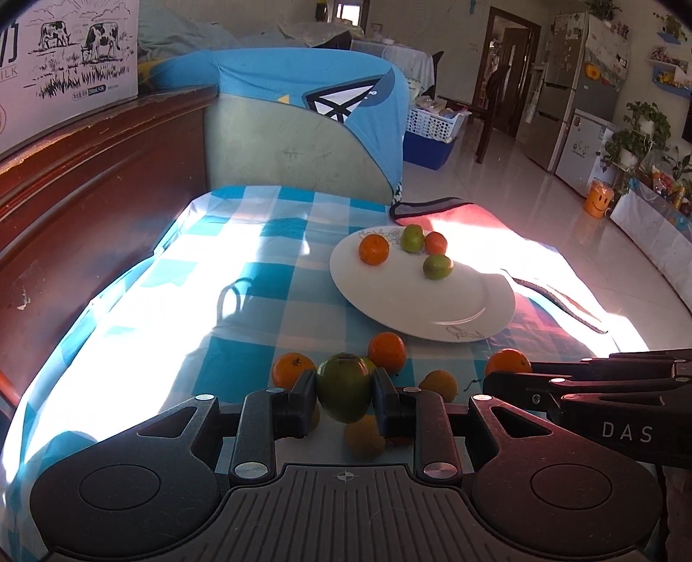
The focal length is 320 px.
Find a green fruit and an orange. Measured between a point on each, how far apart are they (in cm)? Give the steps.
Green fruit: pixel (344, 383), depth ~ 13.3 cm
Orange: pixel (385, 348), depth ~ 23.2 cm
Difference in the image plane ~ 2.9 cm
Depth difference = 23.2 - 13.3 = 9.9 cm
Distance = sqrt(difference in the image plane**2 + depth difference**2) = sqrt(2.9**2 + 9.9**2) = 10.3 cm
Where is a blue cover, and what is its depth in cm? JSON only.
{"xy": [361, 90], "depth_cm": 39.0}
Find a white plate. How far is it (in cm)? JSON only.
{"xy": [469, 305], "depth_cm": 31.3}
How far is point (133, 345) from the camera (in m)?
0.233
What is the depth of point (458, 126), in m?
1.597
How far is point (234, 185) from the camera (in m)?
0.469
